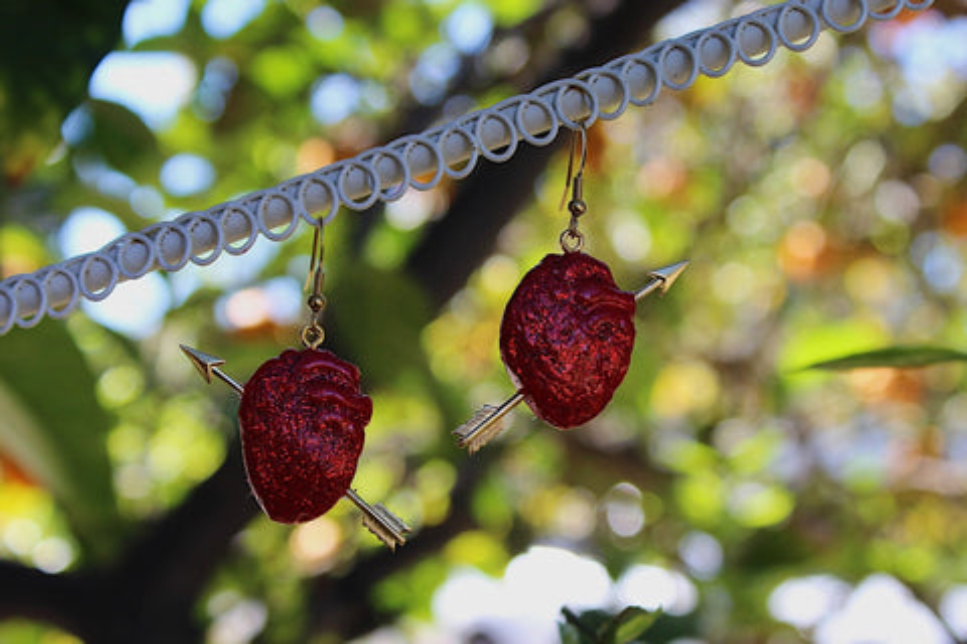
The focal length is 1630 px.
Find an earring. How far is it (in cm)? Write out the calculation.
Pixel: (567, 329)
Endpoints: (474, 449), (583, 127)
Size in the image = √((583 - 474)² + (449 - 127)²) = 340 px
Actual size ≈ 5.0 cm
Depth = focal length × actual size / size in the image = 1630 × 5.0 / 340 = 24.0 cm
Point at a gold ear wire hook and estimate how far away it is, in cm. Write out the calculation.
Pixel: (317, 292)
Endpoints: (313, 347), (319, 222)
Size in the image = √((319 - 313)² + (347 - 222)²) = 125 px
Actual size ≈ 1.9 cm
Depth = focal length × actual size / size in the image = 1630 × 1.9 / 125 = 24.8 cm
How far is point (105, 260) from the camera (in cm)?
22.5
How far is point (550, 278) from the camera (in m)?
0.240
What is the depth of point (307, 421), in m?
0.238
